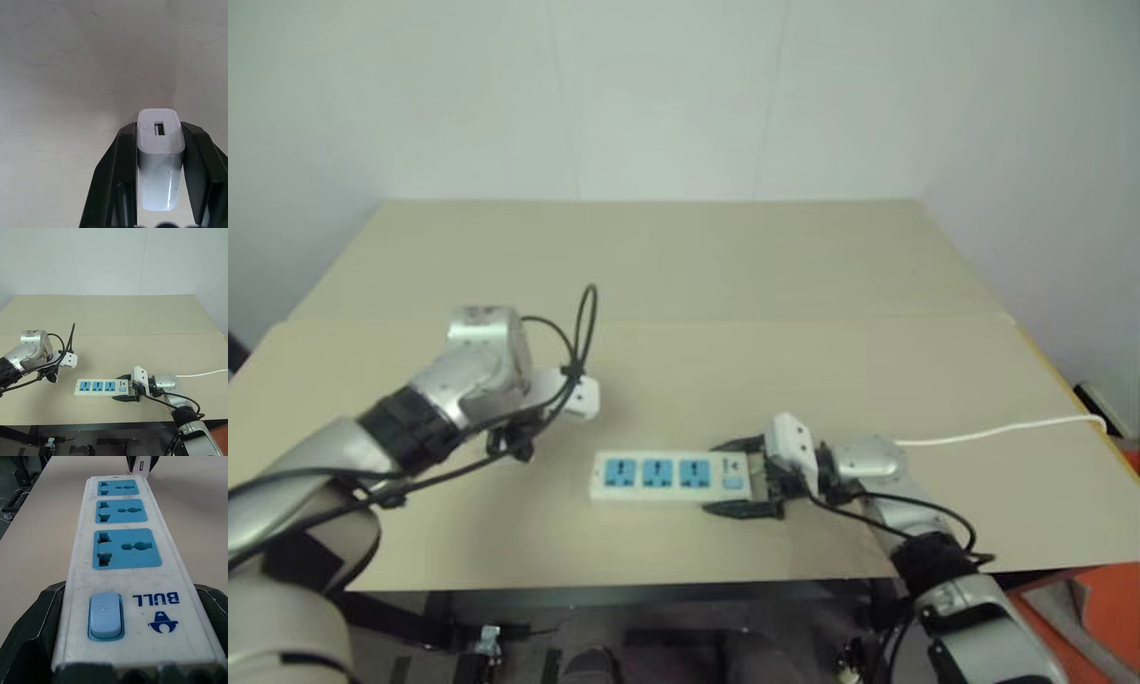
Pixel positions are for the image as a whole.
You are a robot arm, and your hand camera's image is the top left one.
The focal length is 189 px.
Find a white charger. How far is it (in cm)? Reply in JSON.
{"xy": [161, 156], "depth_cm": 8.4}
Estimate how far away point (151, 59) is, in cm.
9.2
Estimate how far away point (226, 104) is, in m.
0.106
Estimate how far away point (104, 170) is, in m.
0.069
